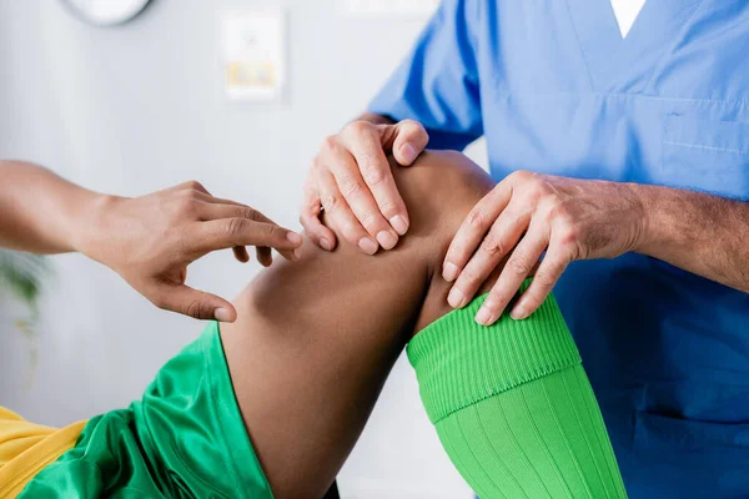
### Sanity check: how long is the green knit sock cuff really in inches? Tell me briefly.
Roughly 4.7 inches.

